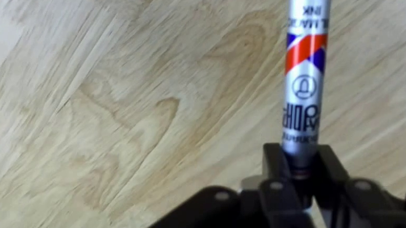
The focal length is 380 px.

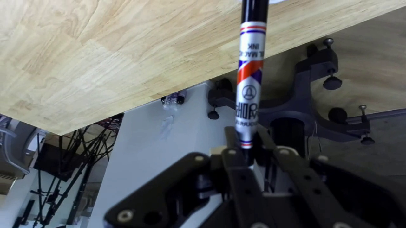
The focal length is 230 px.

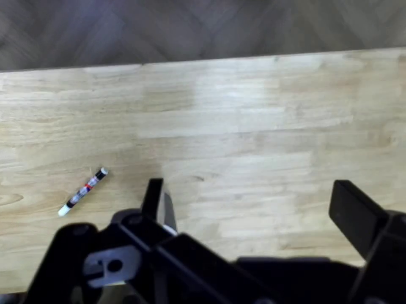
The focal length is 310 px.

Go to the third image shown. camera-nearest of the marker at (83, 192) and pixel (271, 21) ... marker at (83, 192)
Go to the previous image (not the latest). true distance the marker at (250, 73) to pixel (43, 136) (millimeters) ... 3706
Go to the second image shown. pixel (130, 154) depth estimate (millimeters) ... 1923
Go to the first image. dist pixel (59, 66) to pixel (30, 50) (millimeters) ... 22
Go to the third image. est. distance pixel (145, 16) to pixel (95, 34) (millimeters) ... 201
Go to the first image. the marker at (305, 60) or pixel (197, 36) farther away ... pixel (197, 36)
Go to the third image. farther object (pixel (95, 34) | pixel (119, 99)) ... pixel (95, 34)
